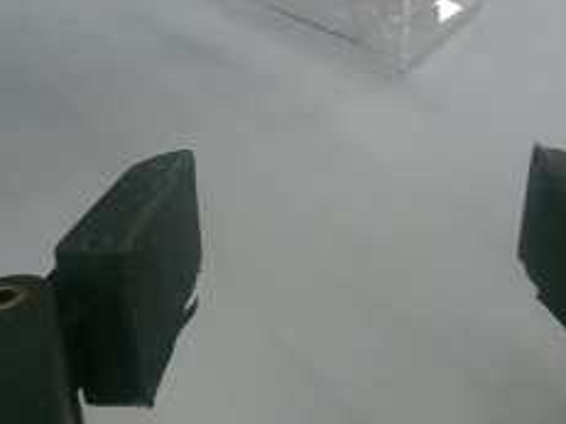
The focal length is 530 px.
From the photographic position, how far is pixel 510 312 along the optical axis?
19.3 centimetres

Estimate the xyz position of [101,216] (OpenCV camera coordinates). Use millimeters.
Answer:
(-26, 1, 81)

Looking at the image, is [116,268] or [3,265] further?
[3,265]

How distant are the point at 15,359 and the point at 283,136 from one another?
0.214 metres

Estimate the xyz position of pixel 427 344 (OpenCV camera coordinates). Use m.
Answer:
(0.052, 0.048, 0.190)

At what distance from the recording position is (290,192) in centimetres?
24.3

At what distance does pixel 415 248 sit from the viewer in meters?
0.215

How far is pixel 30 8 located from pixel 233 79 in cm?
17.6

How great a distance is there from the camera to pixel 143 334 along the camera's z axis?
3.02 inches

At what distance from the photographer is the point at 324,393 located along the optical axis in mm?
185

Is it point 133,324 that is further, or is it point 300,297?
point 300,297

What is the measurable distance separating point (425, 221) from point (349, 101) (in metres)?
0.086

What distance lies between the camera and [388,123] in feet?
0.861

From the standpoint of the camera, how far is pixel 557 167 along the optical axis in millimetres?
88

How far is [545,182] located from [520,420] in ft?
0.370

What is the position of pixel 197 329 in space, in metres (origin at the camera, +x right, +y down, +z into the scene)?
(-0.032, 0.044, 0.206)

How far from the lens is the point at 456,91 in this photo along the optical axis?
0.272 metres

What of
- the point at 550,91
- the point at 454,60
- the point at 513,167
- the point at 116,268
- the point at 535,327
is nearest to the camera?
the point at 116,268

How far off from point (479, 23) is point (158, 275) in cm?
29.0

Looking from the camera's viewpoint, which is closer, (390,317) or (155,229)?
(155,229)

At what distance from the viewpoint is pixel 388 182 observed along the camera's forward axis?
0.239 metres

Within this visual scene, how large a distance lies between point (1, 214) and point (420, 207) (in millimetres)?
191

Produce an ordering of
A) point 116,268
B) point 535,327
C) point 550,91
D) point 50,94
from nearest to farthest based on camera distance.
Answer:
point 116,268
point 535,327
point 550,91
point 50,94
